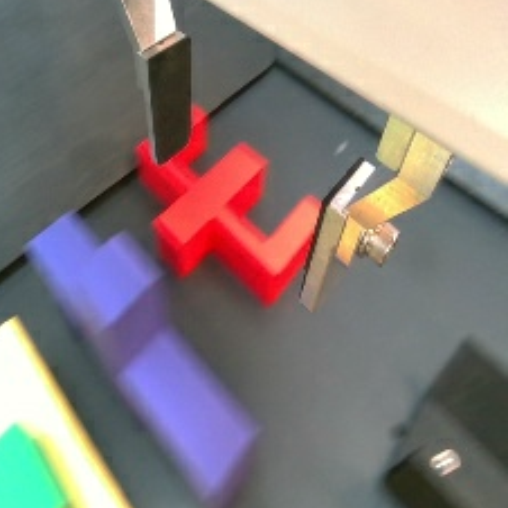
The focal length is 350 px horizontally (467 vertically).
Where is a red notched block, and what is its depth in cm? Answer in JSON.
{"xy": [205, 214], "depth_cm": 27.7}
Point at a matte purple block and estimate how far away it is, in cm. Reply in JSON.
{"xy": [122, 295], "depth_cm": 15.8}
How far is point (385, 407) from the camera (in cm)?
24.0
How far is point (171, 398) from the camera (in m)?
0.171
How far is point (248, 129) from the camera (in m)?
0.376
